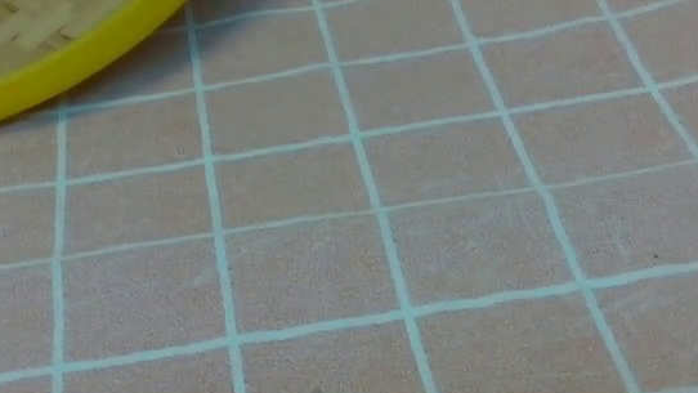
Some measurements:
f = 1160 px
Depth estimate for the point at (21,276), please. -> 0.332m
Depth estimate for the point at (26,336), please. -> 0.315m
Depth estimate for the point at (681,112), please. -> 0.371m
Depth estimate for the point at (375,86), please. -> 0.390m
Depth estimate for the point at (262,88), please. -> 0.394m
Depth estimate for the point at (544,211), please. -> 0.341m
